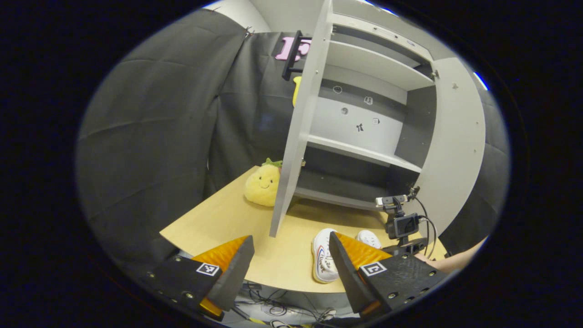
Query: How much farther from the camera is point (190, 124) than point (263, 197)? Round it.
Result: 19 cm
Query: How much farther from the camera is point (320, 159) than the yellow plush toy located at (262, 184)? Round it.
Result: 19 cm
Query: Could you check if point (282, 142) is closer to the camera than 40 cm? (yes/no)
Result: no
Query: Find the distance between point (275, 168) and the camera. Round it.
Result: 54 cm
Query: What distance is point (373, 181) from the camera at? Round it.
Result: 68 cm
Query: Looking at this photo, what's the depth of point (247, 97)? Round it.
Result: 72 cm
